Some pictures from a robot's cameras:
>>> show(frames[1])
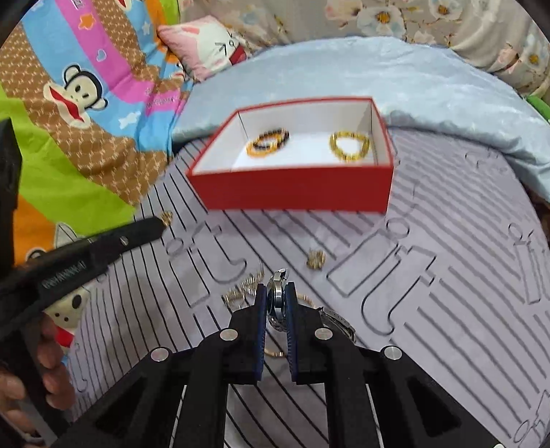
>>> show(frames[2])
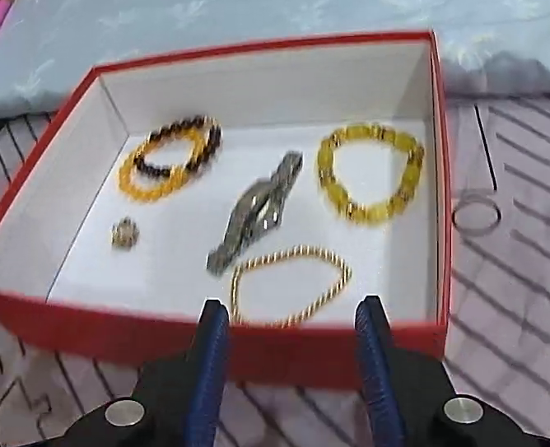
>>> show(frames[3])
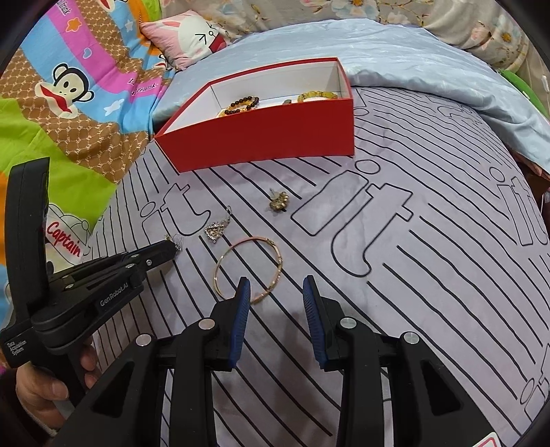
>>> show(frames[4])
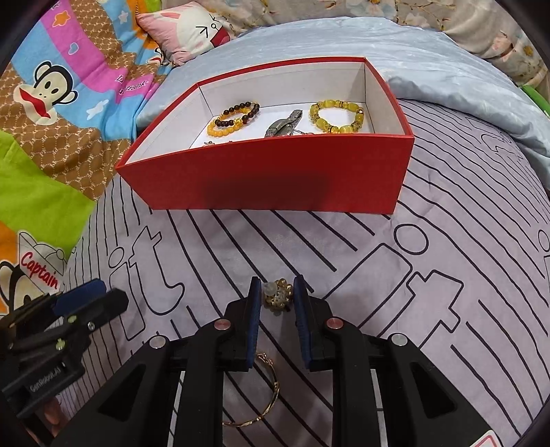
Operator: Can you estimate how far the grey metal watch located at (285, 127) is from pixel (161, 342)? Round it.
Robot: 22cm
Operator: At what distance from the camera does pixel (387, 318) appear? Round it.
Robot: 10cm
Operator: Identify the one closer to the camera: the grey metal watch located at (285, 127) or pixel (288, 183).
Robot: pixel (288, 183)
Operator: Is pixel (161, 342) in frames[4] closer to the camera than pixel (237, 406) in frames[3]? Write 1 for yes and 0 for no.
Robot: 1
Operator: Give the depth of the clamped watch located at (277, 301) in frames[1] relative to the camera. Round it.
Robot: 11cm
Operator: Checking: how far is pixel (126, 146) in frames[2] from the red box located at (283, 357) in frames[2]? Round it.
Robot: 23cm
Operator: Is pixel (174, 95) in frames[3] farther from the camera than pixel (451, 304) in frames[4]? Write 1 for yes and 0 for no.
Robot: 1
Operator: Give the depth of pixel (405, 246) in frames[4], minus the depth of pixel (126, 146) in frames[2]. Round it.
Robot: -24cm
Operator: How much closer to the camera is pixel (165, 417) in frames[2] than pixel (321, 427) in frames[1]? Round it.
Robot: 4cm
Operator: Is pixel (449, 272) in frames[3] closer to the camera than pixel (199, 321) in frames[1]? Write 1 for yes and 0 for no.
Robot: 1
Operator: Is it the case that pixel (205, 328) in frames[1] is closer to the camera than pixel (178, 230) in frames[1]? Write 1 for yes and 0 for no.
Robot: 1
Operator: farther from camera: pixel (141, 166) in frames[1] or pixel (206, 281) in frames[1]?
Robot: pixel (141, 166) in frames[1]
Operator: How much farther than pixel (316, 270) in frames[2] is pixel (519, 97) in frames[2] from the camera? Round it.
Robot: 4cm
